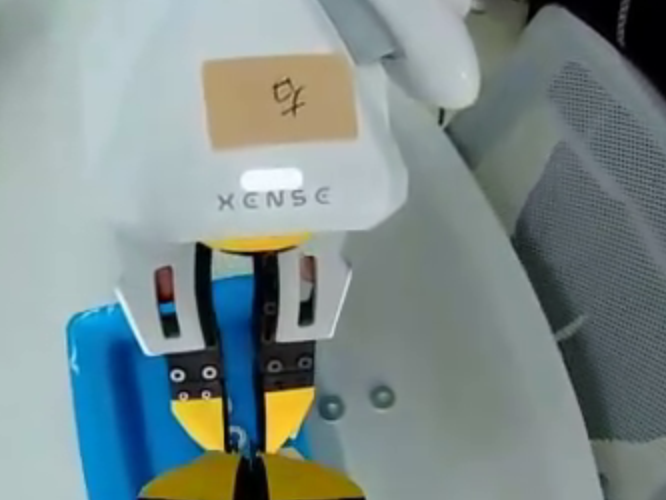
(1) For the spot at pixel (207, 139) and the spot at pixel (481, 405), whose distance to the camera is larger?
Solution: The spot at pixel (481, 405)
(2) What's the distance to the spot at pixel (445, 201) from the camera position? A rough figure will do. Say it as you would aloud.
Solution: Three hundred forty-one millimetres
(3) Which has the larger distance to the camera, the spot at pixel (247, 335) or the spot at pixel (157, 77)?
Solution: The spot at pixel (247, 335)
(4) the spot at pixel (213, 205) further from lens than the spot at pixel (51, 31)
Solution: Nope
